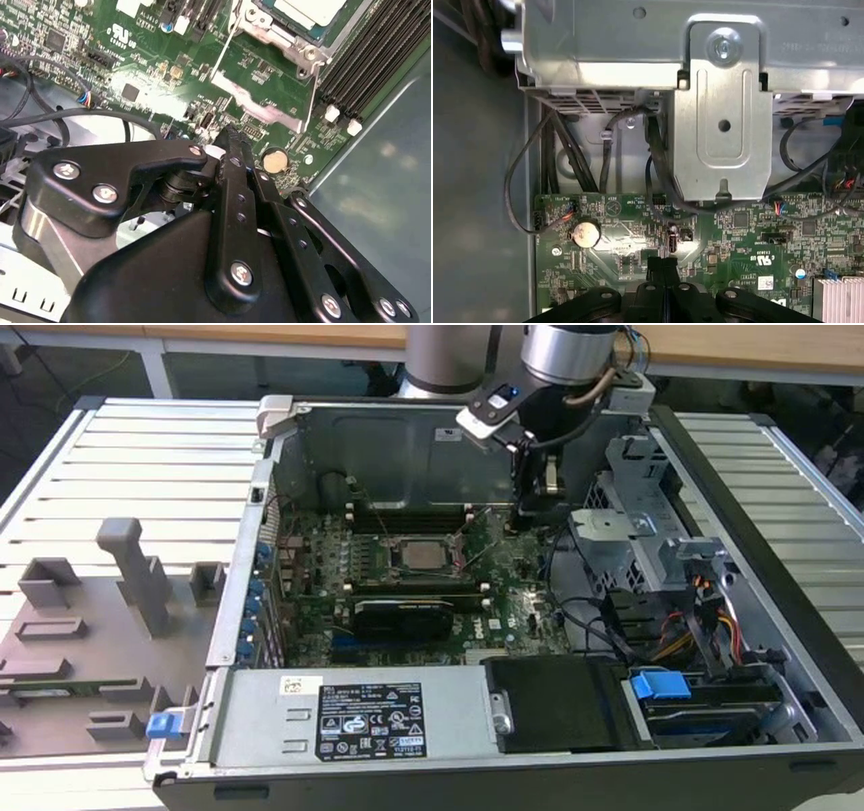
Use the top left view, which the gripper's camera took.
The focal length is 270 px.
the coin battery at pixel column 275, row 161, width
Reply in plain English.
2 centimeters, roughly.
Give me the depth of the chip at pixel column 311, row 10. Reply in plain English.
The depth is 16 centimeters.
